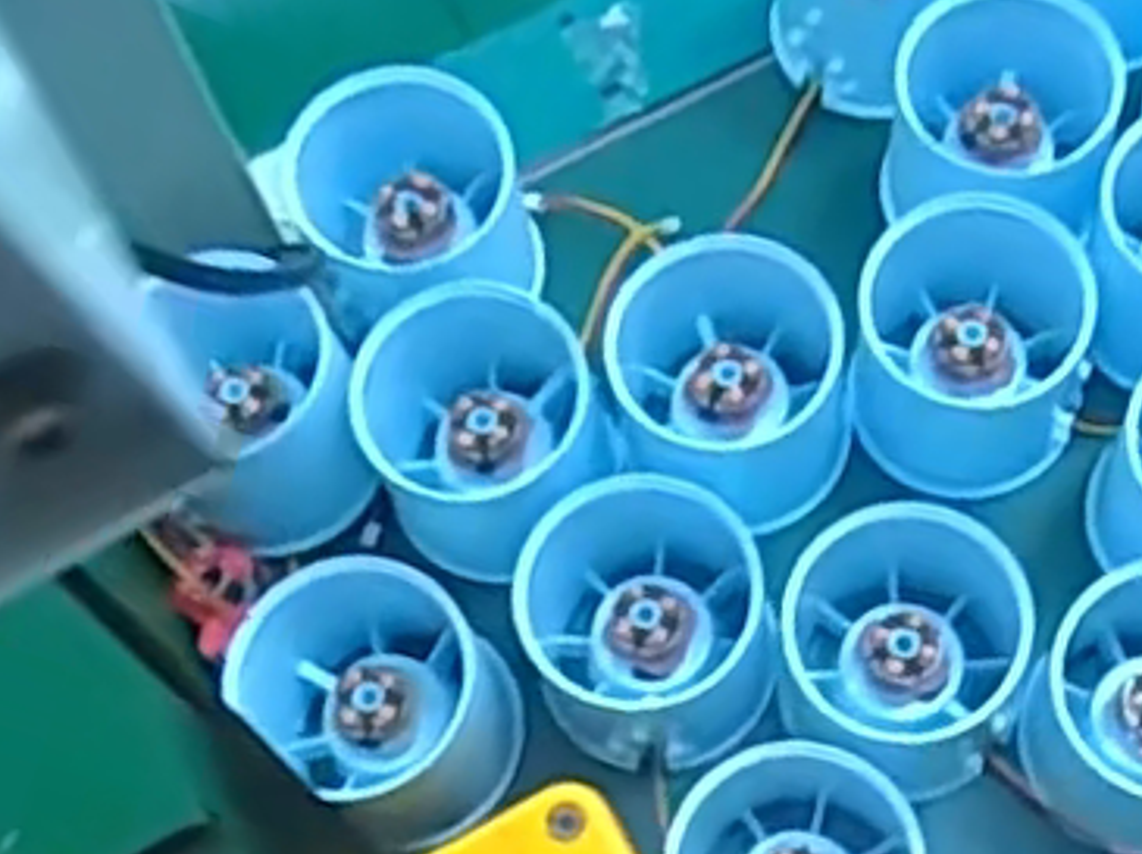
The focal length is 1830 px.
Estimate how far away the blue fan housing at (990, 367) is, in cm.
42.2
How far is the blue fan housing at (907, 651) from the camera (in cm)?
40.6
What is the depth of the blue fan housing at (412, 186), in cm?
43.2
